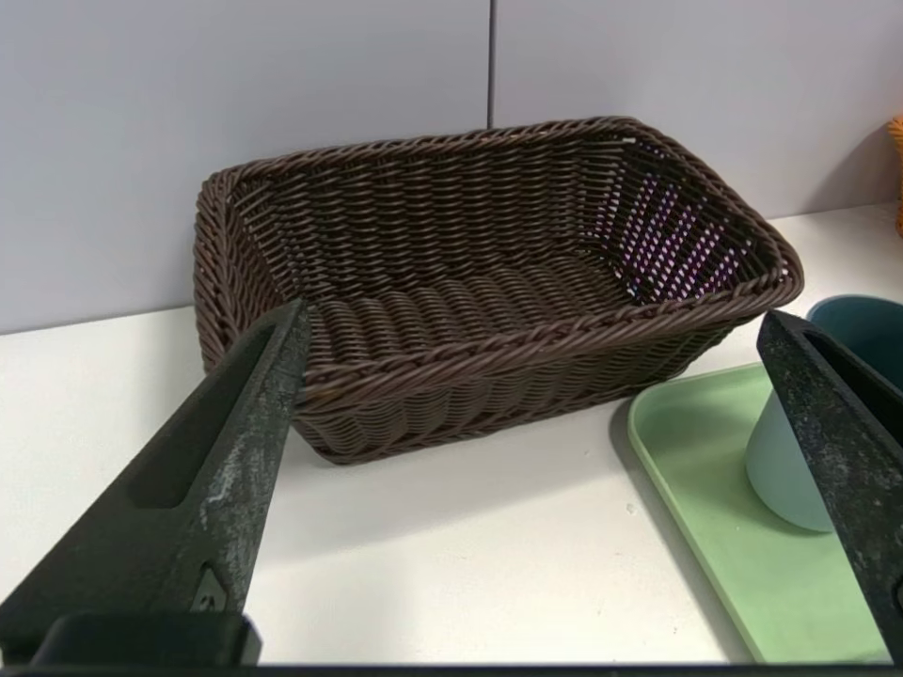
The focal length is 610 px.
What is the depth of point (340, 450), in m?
0.31
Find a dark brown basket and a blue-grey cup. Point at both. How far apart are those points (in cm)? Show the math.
Dark brown basket: at (487, 282), depth ~ 43.5 cm
Blue-grey cup: at (783, 465), depth ~ 28.9 cm
Gap in the image plane ~ 17.4 cm
Depth gap = 43.5 - 28.9 = 14.6 cm
Distance = sqrt(gap in the image plane**2 + depth gap**2) = sqrt(17.4**2 + 14.6**2) = 22.7 cm
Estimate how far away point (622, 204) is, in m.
0.43
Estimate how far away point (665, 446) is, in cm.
34.3
